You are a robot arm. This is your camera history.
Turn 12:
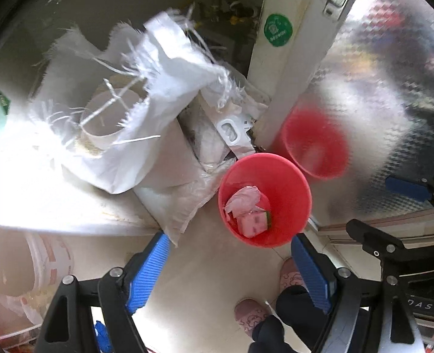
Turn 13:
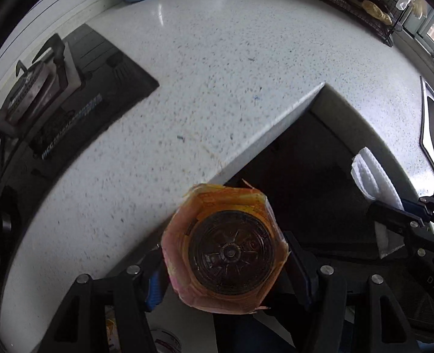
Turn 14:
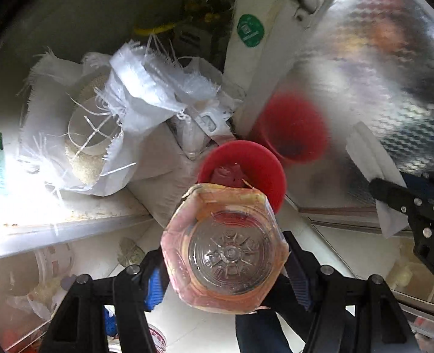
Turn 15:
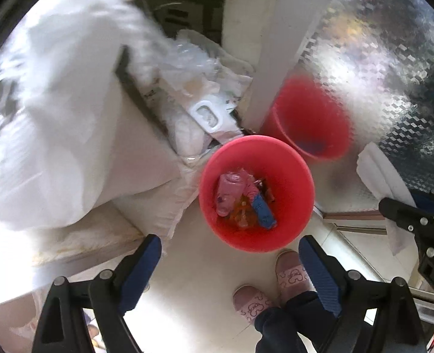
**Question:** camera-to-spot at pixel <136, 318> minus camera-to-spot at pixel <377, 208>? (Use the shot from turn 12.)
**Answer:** 26.3 centimeters

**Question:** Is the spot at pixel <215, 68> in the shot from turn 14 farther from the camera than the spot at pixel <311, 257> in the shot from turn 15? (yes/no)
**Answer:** yes

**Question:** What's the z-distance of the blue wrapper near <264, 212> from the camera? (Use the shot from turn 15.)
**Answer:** 44.0 centimeters

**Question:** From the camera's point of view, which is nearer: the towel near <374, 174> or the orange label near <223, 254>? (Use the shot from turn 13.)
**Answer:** the orange label

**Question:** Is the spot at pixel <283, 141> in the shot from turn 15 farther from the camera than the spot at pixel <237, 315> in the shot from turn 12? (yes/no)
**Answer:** no

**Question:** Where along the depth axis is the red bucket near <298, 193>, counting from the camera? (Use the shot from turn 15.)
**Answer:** 37.0 centimeters

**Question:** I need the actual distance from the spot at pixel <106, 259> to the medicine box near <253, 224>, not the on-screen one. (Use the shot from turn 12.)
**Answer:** 55.8 centimeters

